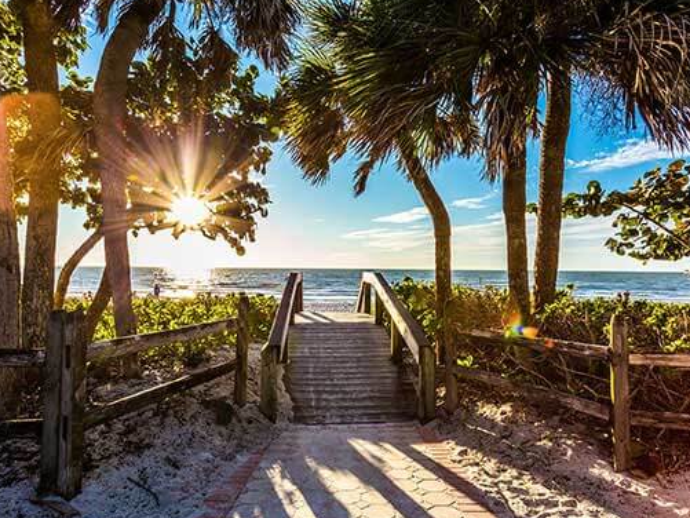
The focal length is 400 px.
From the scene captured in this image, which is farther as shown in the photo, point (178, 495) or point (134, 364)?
point (134, 364)

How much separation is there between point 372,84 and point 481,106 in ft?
3.93

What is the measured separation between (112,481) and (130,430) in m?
0.74

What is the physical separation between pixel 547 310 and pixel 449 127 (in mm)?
3285

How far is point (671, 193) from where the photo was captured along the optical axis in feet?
16.2

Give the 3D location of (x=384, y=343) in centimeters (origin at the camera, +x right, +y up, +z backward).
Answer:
(68, -144, -682)

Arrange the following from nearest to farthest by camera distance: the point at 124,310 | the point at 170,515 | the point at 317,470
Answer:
the point at 170,515, the point at 317,470, the point at 124,310

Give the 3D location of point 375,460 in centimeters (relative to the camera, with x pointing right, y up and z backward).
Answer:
(28, -190, -374)

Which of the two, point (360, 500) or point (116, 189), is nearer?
point (360, 500)

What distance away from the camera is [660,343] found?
3959 mm

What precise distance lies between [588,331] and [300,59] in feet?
19.9

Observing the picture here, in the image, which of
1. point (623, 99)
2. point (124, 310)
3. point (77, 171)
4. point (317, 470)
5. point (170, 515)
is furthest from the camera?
point (77, 171)

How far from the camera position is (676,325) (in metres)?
4.13

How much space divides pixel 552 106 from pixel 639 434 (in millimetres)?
3614

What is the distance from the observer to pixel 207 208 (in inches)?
274

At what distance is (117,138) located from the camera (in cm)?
527

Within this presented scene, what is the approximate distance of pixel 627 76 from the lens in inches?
161

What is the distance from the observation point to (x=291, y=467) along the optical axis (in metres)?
3.60

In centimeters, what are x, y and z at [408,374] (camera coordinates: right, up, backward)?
(91, -166, -577)

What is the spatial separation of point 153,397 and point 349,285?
49.8m

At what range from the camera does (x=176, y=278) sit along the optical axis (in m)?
68.1

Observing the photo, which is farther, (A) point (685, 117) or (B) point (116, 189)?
(B) point (116, 189)

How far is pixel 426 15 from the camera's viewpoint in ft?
14.6
